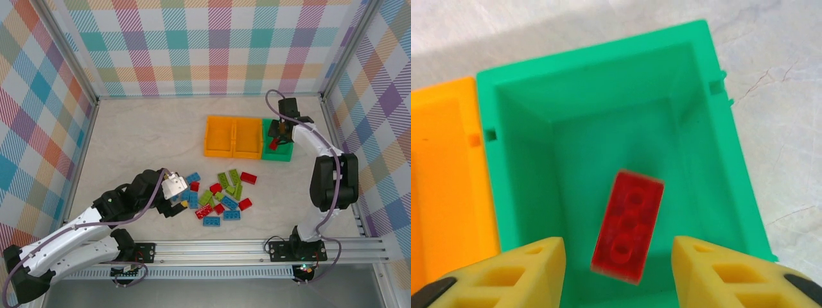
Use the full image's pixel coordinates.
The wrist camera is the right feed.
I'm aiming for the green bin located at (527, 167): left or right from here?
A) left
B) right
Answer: A
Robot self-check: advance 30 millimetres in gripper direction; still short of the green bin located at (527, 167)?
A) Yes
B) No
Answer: A
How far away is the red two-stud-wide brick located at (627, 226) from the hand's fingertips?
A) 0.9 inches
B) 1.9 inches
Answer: B
